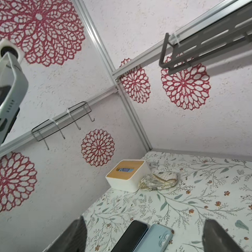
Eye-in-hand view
**Depth of the white box seen at x=126, y=176 from the viewer? Tell me briefly.**
71 cm from the camera.

**Can you see whether the spot at x=107, y=108 or the crumpled bag seen at x=158, y=180 is farther from the camera? Answer in a sentence.**
The spot at x=107, y=108 is the more distant one.

**Need depth of the spot at x=161, y=62 from the camera. Answer in a sentence.**
It's about 52 cm away.

**Give me the direct distance from the crumpled bag seen at x=158, y=180 to the white box seen at x=126, y=176. Answer in a sentence.**
It's about 14 cm.

**Please determine whether the spot at x=210, y=201 is closer to the camera than the spot at x=52, y=122. True or false?**
true

**Tell me the distance from the camera to the spot at x=63, y=167. Tell me briefly.**
81 cm, roughly.

